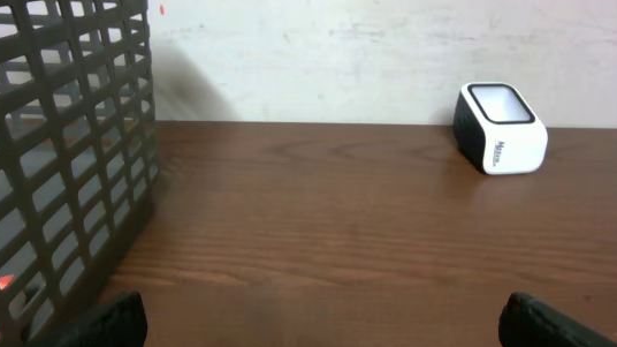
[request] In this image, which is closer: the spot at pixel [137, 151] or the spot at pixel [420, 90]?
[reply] The spot at pixel [137, 151]
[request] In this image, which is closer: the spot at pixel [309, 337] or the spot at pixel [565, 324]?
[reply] The spot at pixel [565, 324]
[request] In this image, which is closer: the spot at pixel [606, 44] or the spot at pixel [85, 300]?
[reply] The spot at pixel [85, 300]
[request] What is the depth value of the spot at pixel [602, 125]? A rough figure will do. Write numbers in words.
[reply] Sixty-five centimetres
